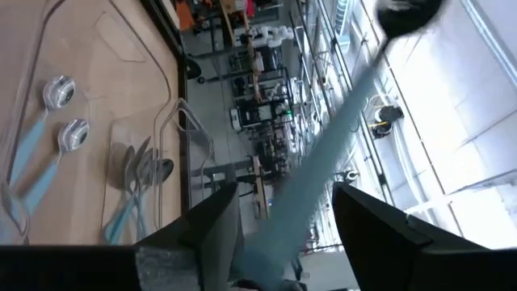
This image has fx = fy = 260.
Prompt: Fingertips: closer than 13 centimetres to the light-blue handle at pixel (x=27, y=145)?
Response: No

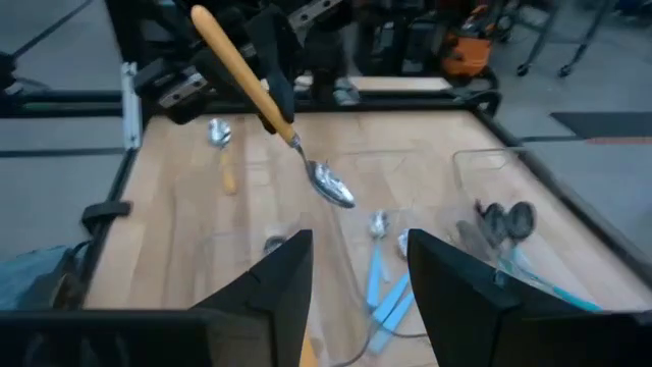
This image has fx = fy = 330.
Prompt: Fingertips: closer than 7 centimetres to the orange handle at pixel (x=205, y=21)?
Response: No

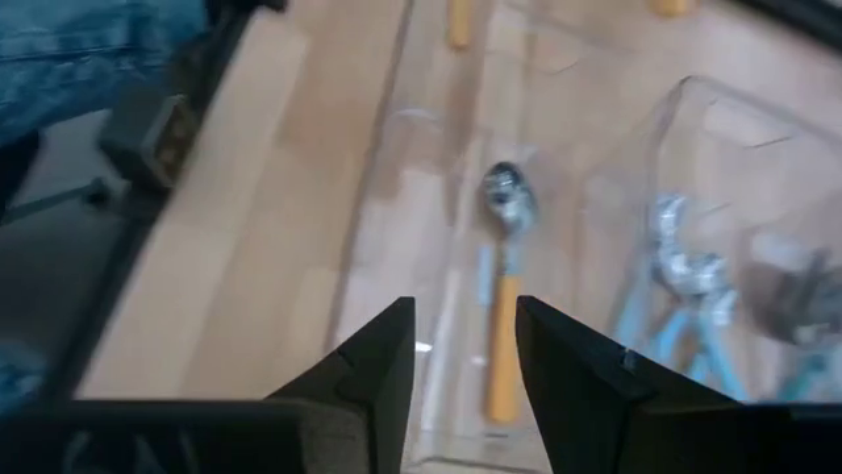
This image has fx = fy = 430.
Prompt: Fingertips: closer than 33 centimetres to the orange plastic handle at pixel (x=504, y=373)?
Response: Yes

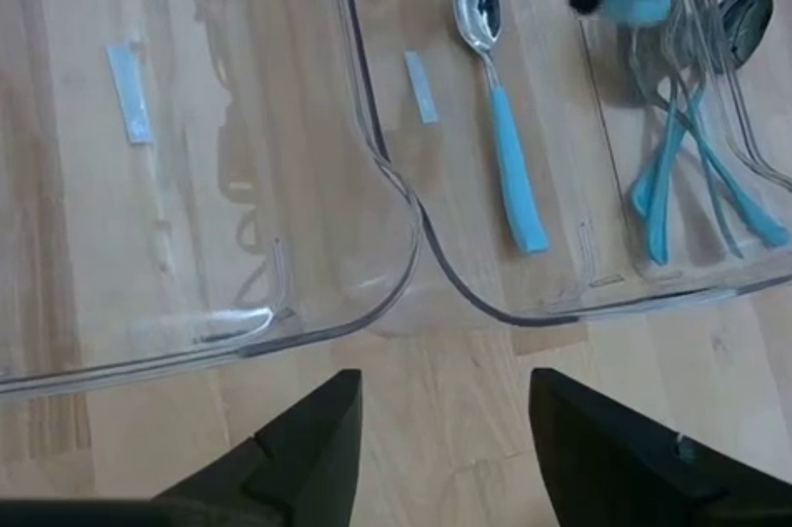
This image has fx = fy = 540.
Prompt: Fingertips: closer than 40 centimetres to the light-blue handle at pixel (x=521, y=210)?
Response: Yes

